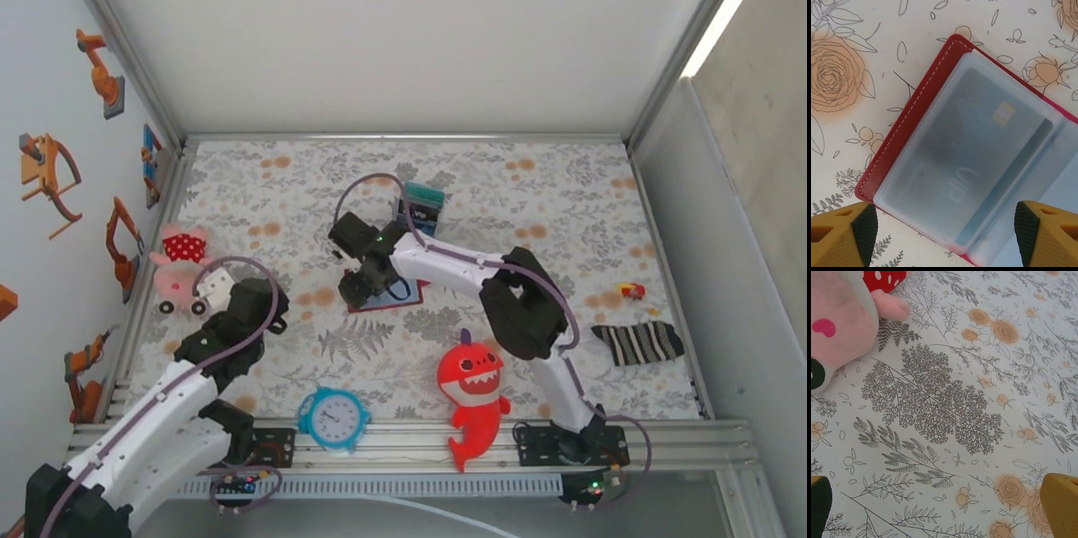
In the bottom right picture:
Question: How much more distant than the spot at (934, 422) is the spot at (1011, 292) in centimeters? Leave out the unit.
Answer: 11.9

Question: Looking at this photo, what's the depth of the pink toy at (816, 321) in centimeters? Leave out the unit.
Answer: 15.3

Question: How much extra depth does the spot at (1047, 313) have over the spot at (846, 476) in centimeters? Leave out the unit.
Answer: 16.6

